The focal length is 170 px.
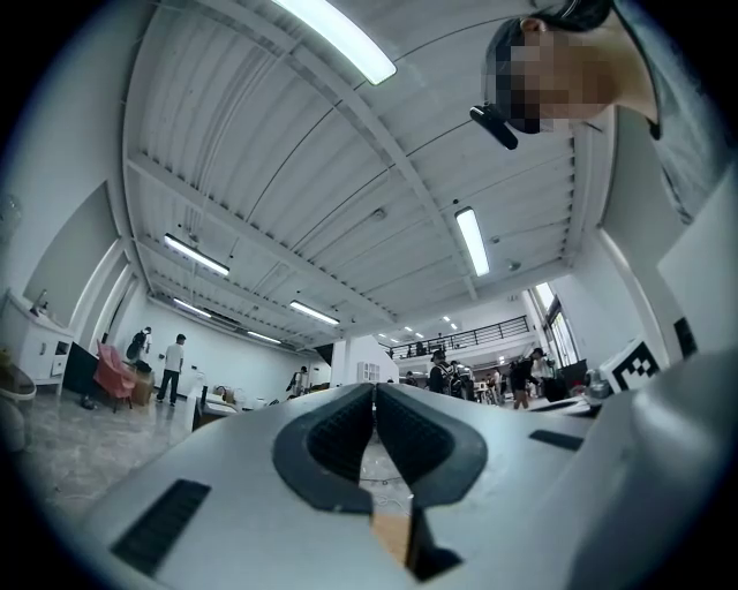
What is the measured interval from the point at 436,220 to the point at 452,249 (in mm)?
538

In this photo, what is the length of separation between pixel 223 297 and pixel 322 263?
321.5 cm

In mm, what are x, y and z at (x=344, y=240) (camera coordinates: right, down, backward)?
(-380, -759, -2233)

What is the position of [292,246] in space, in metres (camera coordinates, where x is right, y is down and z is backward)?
(-1.155, -0.734, -2.307)

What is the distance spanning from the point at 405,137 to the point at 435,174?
46.8cm

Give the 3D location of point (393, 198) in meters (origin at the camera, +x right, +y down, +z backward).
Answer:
(0.228, -1.061, -1.712)

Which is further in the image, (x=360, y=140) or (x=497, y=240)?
(x=497, y=240)

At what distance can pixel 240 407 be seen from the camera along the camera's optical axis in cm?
395.0

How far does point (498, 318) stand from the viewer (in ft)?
17.83

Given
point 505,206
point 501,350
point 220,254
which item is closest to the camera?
point 505,206

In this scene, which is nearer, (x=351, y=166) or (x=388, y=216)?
(x=351, y=166)

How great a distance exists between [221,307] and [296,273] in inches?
126.28

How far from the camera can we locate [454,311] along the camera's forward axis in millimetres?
3415

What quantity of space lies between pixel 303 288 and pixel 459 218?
2875mm

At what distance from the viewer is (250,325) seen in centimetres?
445.3

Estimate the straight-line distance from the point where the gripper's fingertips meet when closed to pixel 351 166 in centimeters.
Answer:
186.3

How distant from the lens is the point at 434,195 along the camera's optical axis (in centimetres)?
164.5

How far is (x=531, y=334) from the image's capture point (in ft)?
15.34

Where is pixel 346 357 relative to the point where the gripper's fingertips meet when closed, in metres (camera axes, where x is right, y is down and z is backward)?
(-0.730, 1.636, -4.499)

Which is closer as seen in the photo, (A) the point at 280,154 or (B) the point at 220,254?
(A) the point at 280,154

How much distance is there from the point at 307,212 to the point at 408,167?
1.23m

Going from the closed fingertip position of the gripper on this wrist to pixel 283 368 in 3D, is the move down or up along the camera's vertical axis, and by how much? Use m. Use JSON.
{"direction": "down", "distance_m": 2.272}

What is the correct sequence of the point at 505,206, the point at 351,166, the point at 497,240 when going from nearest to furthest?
1. the point at 351,166
2. the point at 505,206
3. the point at 497,240

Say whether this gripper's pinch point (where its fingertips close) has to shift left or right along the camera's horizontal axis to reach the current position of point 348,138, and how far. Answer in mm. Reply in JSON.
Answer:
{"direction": "left", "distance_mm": 217}

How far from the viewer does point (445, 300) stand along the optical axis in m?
3.52

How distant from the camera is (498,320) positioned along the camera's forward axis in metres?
5.42

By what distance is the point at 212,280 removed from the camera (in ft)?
9.16
